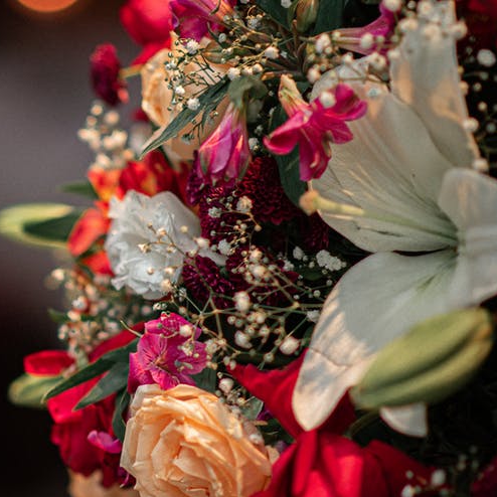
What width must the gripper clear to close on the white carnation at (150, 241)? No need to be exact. 5 cm
